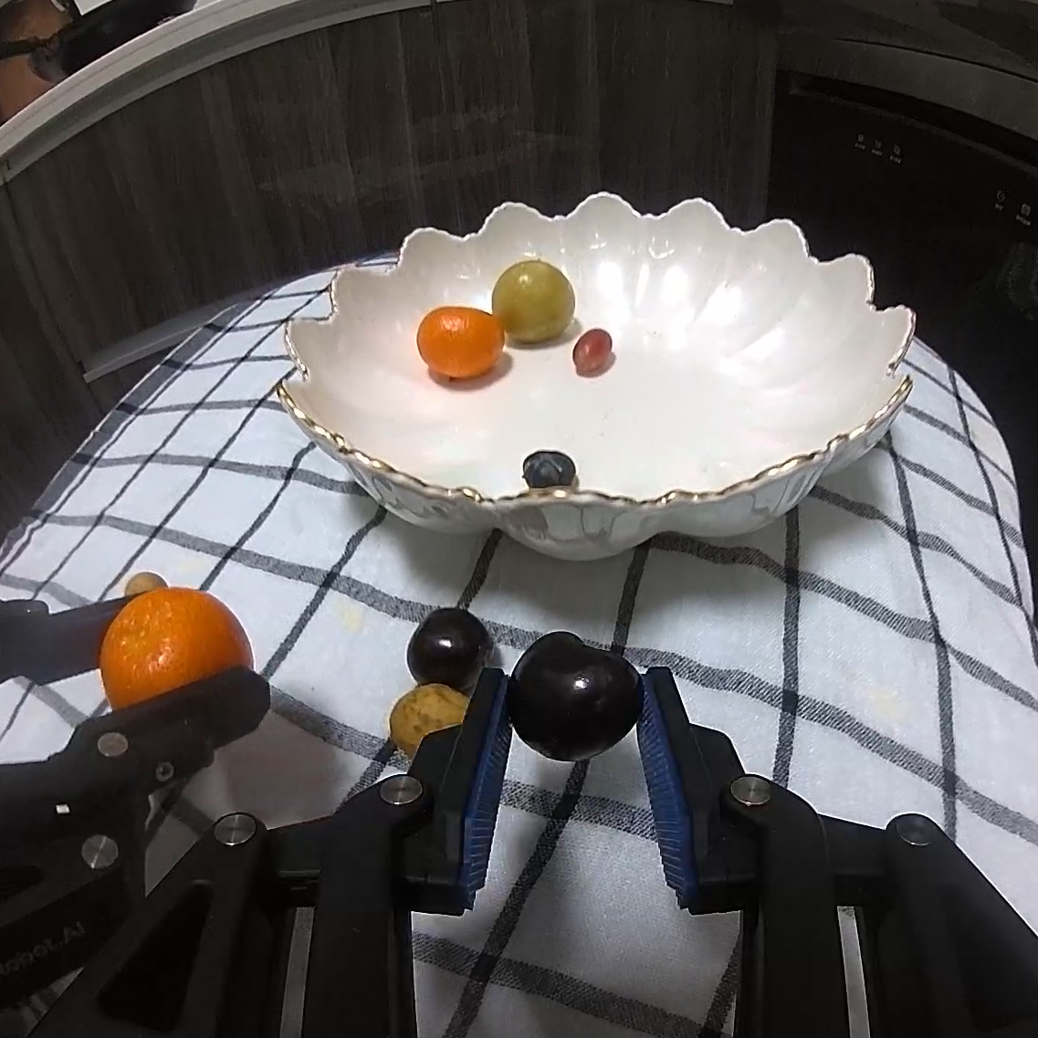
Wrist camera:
**Question:** Setting something down next to the mandarin at (x=166, y=639) but not between the mandarin at (x=166, y=639) and the dark cherry at (x=572, y=693), which side of the mandarin at (x=166, y=639) should it go, left or right?
**Answer:** Left.

**Question:** Which side of the mandarin at (x=166, y=639), right or left, should a spoon go if it must sit between the mandarin at (x=166, y=639) and the dark cherry at (x=572, y=693) in the picture?
**Answer:** Right.

**Question:** For a loop over y counting down from height-1 in top-left-origin pixel coordinates, which is reached first, the green fruit at (x=531, y=298) or the speckled brown fruit at (x=430, y=709)?
**Answer:** The speckled brown fruit.

**Question:** Would an on-camera flash light the mandarin at (x=166, y=639) less strongly than the green fruit at (x=531, y=298)?
**Answer:** No.

**Question:** If the white scalloped bowl at (x=749, y=375) were pushed sideways toward the image's nearest edge, would it go right or left?
**Answer:** Right.

**Question:** Trimming one side off the image so that the part of the white scalloped bowl at (x=749, y=375) is cut out, which side goes, the left or right?
**Answer:** Right.

